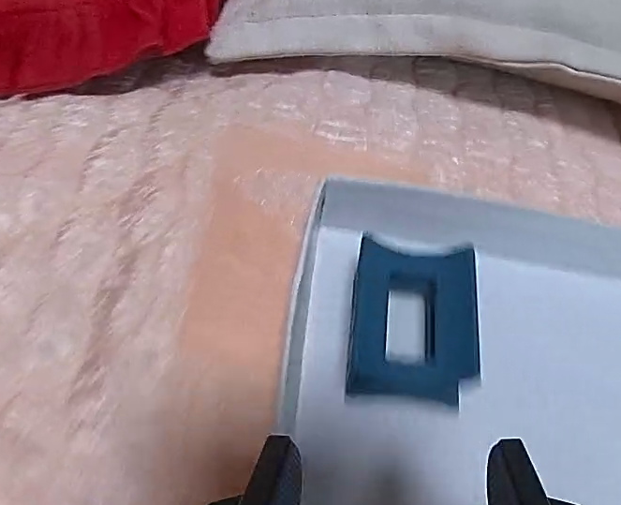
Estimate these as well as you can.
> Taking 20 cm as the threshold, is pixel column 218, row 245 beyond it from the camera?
Yep
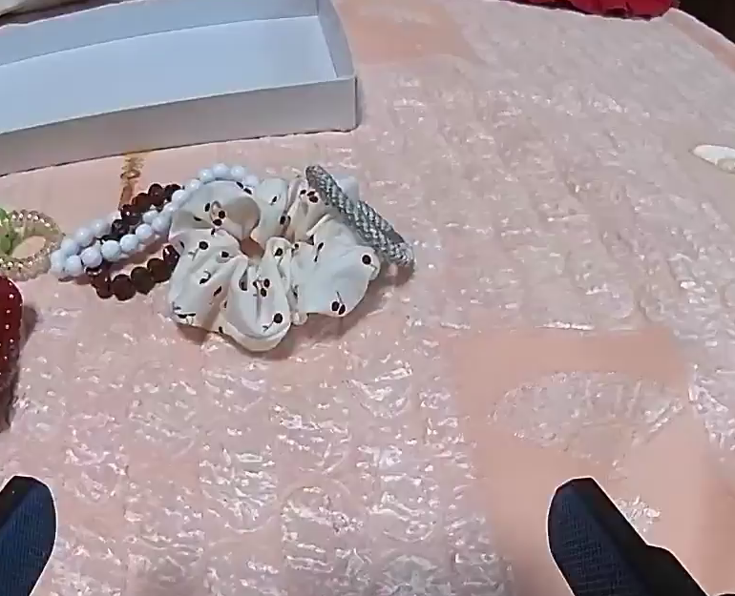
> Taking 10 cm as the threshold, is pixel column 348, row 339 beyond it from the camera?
Yep
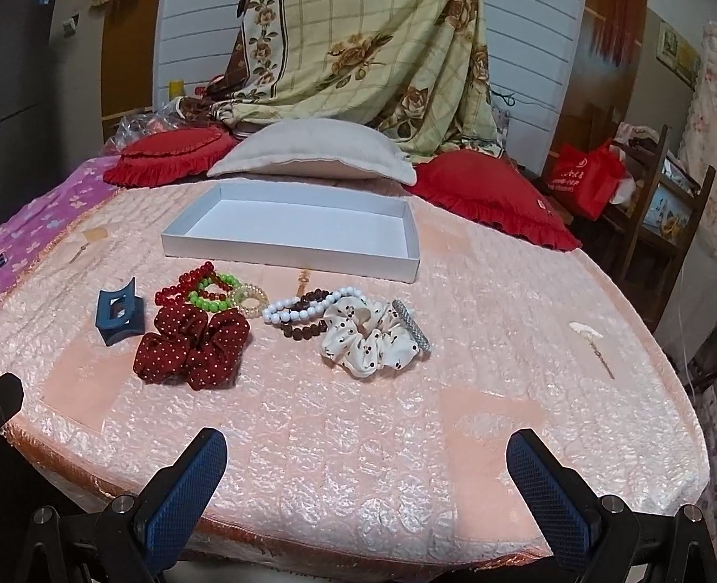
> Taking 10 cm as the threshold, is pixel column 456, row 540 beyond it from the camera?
Yep
